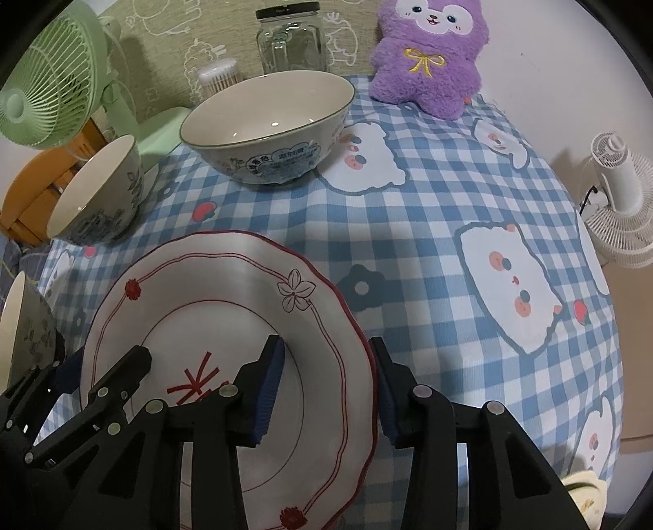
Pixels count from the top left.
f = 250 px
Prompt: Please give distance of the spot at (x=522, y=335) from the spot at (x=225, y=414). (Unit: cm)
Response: 16.8

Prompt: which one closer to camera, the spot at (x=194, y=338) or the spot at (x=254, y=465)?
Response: spot at (x=254, y=465)

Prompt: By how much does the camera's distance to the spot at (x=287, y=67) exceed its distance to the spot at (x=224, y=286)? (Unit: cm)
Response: 6.3

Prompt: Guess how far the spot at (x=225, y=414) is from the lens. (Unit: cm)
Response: 6.6

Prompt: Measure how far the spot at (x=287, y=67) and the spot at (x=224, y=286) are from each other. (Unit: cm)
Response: 24.5

